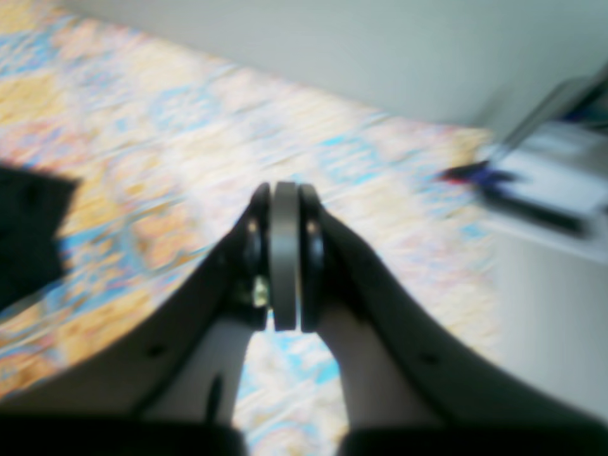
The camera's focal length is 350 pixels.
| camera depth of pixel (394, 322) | 6.5 cm |
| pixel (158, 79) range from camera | 52.0 cm |
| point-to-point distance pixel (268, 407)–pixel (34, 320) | 24.1 cm |
